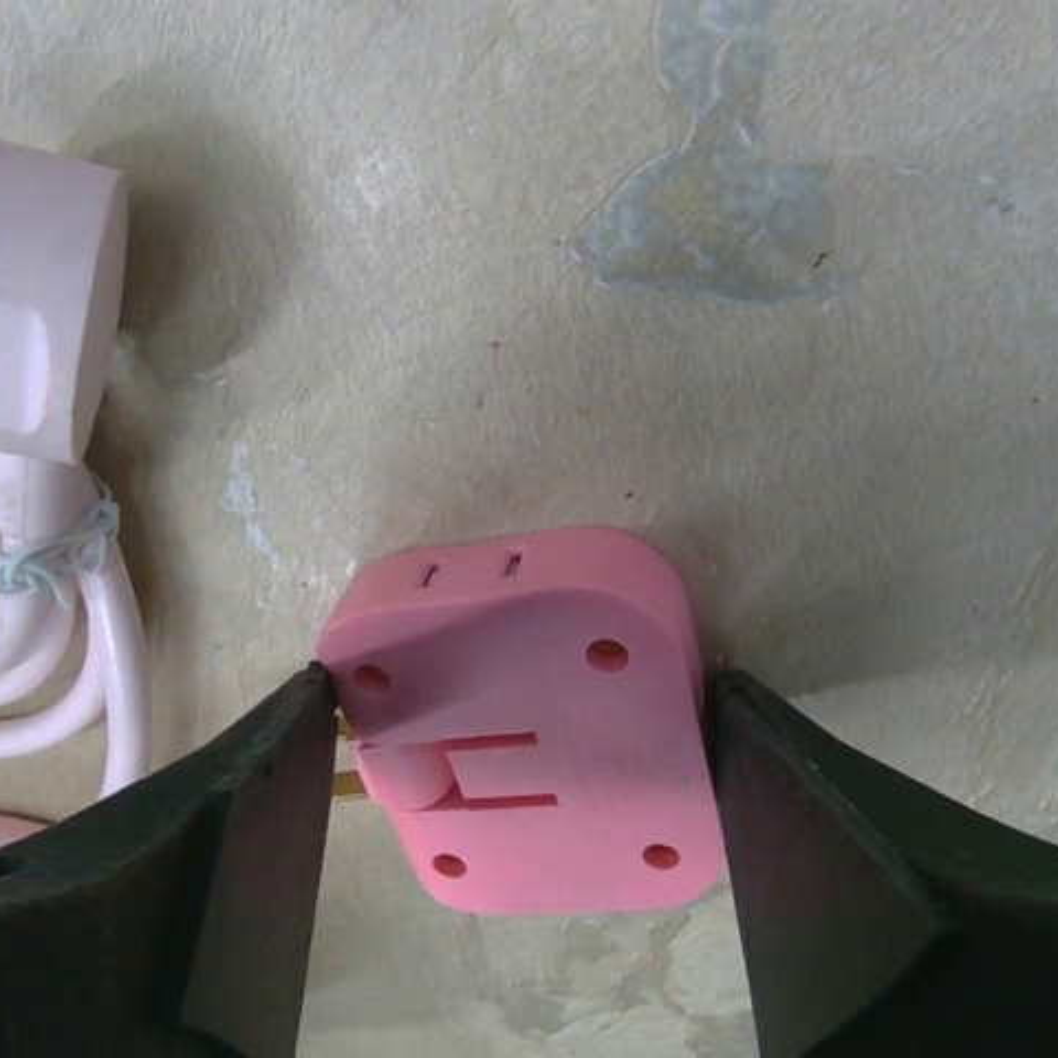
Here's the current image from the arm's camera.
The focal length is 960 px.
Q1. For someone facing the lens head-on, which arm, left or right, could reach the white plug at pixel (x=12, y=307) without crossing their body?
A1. Right.

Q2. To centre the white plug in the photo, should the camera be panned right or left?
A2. Left.

